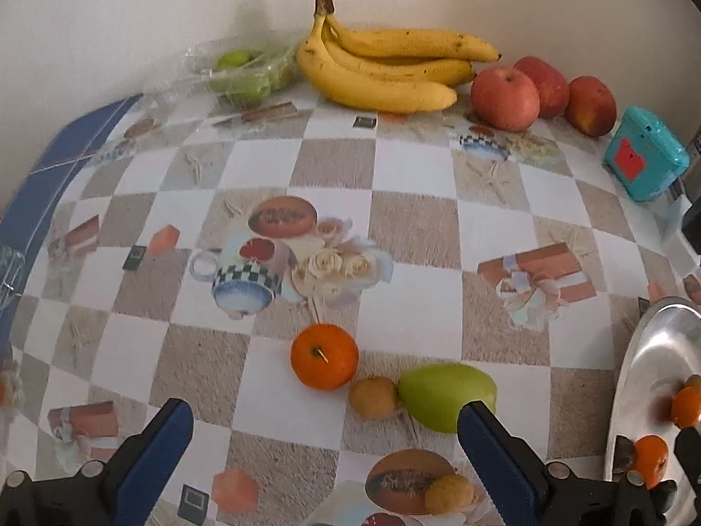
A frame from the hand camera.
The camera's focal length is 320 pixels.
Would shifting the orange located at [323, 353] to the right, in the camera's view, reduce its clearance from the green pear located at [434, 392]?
Yes.
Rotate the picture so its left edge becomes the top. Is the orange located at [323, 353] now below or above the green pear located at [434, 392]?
Above.
